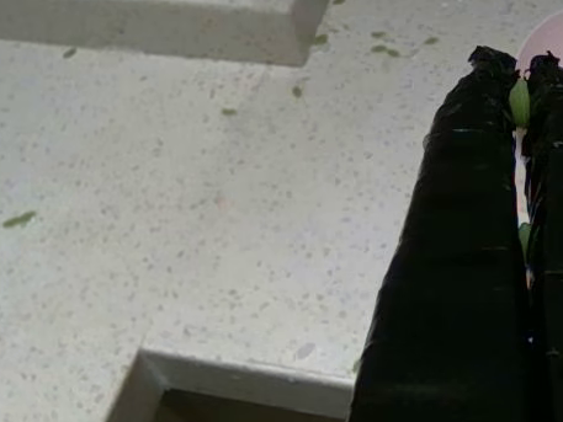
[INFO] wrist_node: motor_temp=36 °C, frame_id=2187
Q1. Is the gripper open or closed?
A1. Nearly closed

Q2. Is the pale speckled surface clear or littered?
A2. It is littered with small, scattered green bits.

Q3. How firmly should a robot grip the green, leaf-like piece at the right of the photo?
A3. Gently, to avoid crushing it

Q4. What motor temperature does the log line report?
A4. The log reports a motor temperature of 36 °C.

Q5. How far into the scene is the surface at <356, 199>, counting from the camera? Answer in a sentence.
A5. Seen from the camera, the surface at <356, 199> lies at a depth of 0.392 m.

